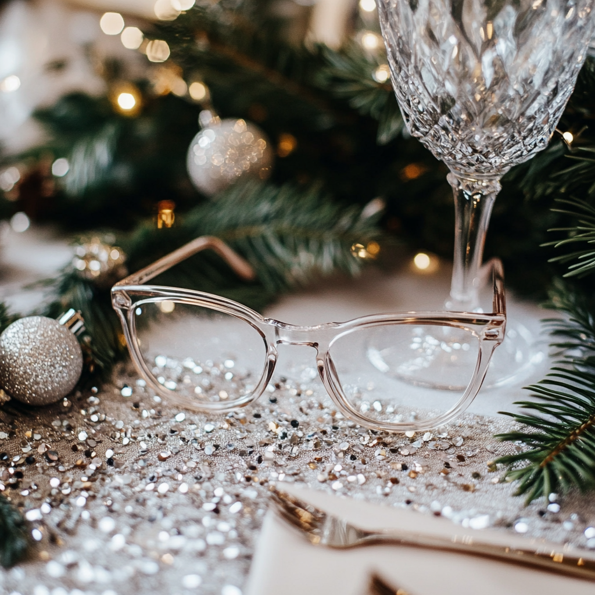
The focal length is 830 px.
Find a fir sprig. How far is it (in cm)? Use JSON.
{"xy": [247, 228], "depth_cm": 37.4}
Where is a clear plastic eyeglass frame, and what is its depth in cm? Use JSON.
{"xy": [302, 334], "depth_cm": 29.0}
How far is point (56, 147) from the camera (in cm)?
42.7
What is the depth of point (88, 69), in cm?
42.7
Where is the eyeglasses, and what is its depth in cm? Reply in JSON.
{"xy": [347, 352], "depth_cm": 29.8}
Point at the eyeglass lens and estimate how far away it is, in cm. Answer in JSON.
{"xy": [404, 370], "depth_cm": 31.2}
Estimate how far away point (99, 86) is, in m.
0.425
